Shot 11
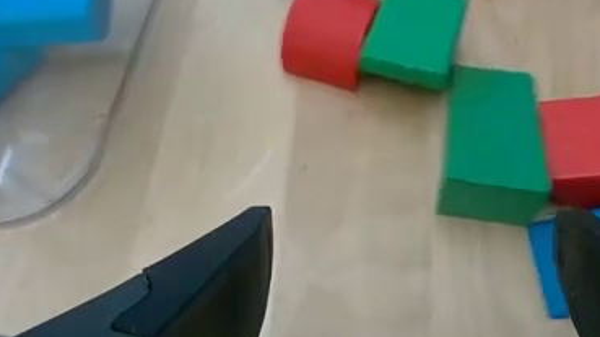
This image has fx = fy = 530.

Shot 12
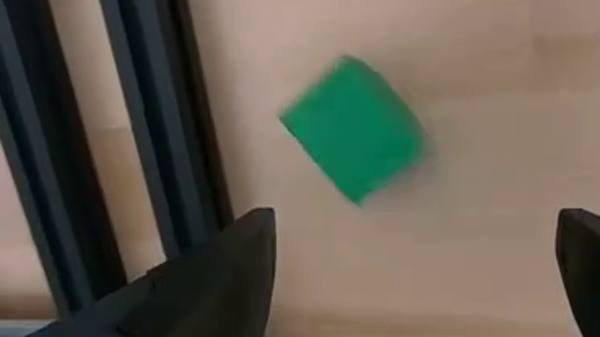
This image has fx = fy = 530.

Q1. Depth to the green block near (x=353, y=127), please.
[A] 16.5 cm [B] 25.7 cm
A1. [A] 16.5 cm

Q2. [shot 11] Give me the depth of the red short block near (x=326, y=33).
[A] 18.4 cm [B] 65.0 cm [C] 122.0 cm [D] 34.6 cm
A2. [A] 18.4 cm

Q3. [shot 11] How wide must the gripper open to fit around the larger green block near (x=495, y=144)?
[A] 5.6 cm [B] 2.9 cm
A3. [B] 2.9 cm

